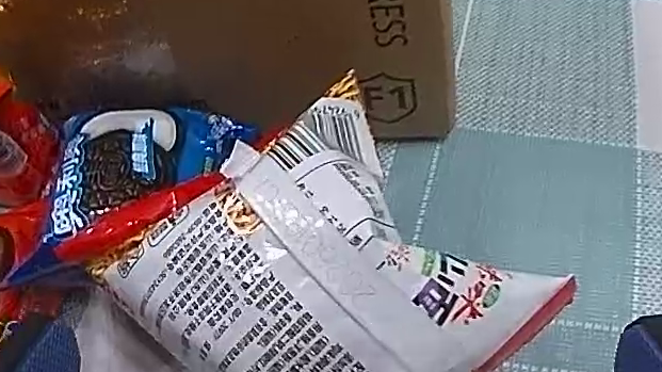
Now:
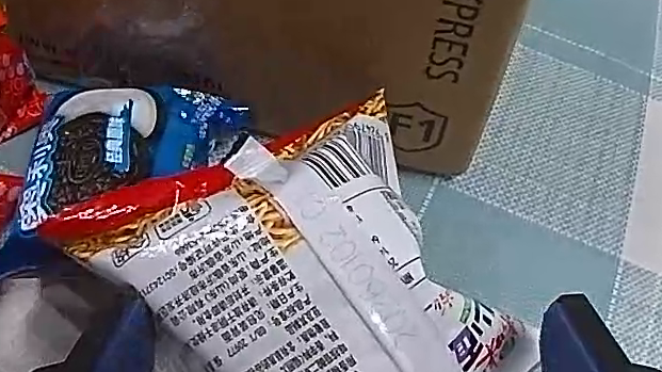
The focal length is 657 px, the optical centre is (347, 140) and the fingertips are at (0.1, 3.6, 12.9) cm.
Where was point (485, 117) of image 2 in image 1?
[450, 68]
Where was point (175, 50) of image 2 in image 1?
[156, 79]
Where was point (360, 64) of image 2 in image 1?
[323, 52]
